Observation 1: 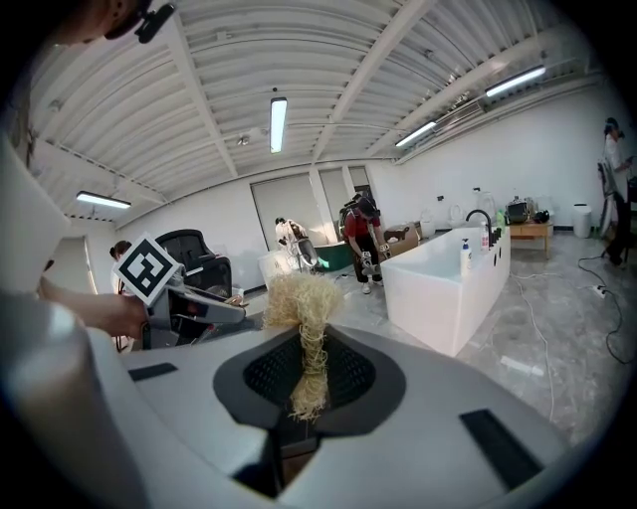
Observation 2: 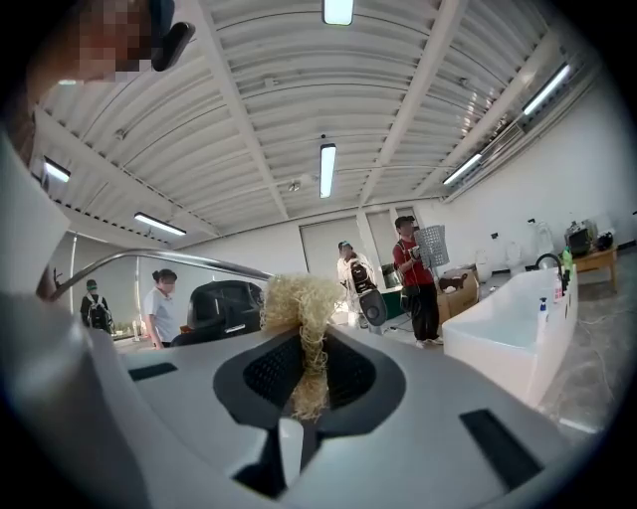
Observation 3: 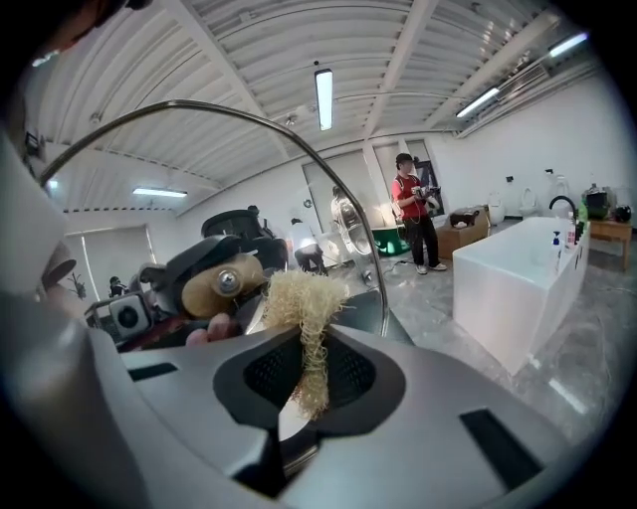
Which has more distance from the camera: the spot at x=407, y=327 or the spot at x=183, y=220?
the spot at x=183, y=220
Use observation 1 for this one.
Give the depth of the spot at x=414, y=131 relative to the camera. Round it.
236 centimetres
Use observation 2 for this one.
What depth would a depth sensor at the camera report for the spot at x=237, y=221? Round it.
339 centimetres
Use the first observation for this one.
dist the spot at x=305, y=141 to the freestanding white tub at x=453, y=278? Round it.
334 centimetres
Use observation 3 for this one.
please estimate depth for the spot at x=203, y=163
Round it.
220 centimetres
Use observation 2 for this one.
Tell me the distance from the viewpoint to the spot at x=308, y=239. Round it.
364 centimetres
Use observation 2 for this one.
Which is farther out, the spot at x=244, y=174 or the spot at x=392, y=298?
the spot at x=392, y=298
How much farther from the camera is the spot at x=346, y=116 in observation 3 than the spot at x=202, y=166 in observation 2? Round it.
62 centimetres
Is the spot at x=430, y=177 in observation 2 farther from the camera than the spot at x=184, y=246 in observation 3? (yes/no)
no
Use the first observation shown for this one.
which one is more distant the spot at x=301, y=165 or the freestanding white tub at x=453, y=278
the spot at x=301, y=165
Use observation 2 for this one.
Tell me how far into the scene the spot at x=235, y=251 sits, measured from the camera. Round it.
344 centimetres
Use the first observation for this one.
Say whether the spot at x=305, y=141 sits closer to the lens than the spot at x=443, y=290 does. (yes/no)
no
